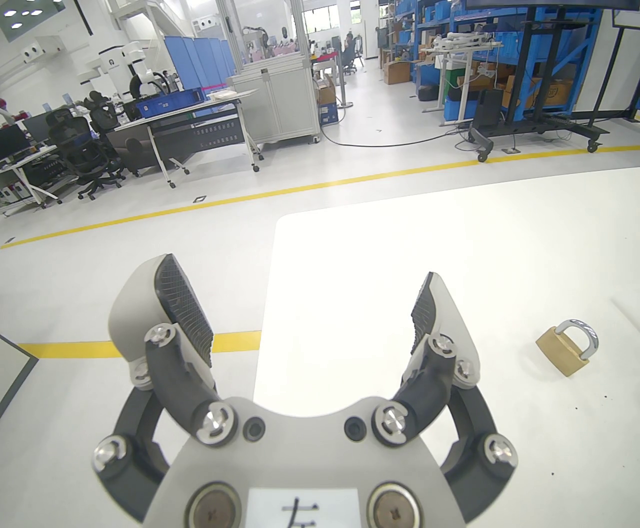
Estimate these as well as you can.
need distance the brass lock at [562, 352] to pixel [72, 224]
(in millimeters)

3954 millimeters

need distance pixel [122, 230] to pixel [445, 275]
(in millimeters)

2801 millimeters

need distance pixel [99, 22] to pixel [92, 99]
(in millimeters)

3097 millimeters

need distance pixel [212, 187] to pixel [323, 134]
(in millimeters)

1623 millimeters

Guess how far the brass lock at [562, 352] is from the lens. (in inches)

9.0 inches

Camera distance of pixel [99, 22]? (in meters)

4.154 meters

